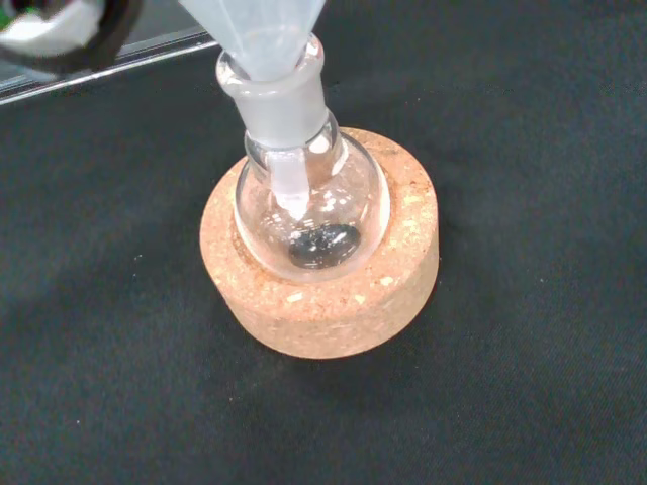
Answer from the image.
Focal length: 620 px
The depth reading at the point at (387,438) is 0.184 m.
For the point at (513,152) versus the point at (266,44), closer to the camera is the point at (266,44).
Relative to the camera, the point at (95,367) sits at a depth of 0.215 m.
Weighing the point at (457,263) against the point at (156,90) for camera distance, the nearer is the point at (457,263).
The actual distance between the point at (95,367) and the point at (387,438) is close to 0.104 m.
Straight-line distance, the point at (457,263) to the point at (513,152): 0.055 m.
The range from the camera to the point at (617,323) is 0.193 m.
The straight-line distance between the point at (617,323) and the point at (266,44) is 0.137 m.
